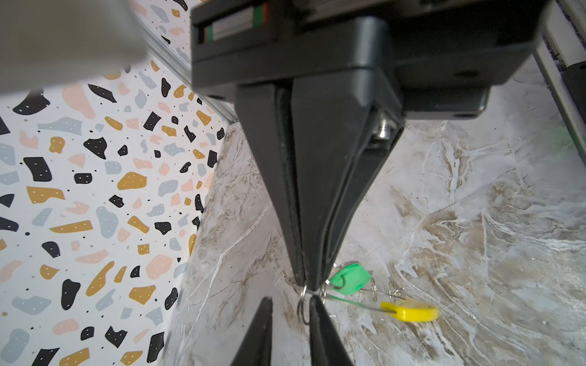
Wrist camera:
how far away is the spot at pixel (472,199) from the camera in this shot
0.288 m.
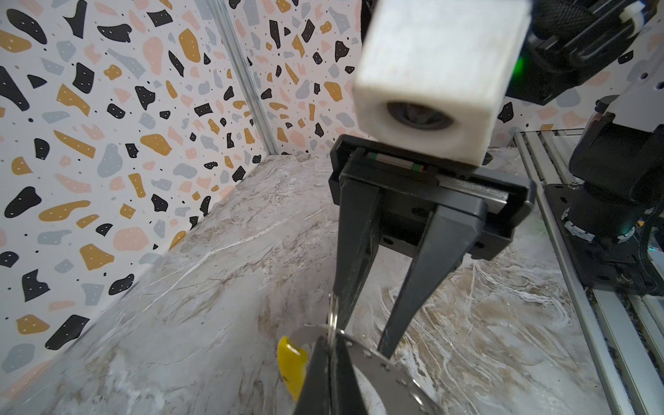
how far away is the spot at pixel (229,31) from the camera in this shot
0.651 m.
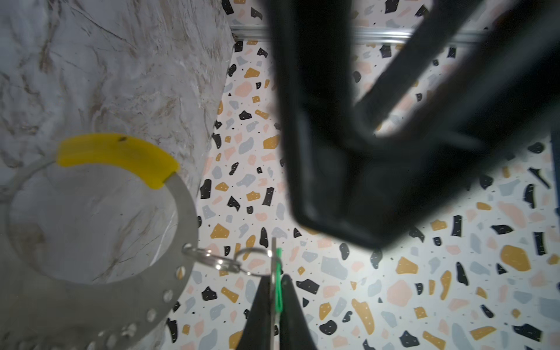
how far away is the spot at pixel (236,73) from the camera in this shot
0.690 m.
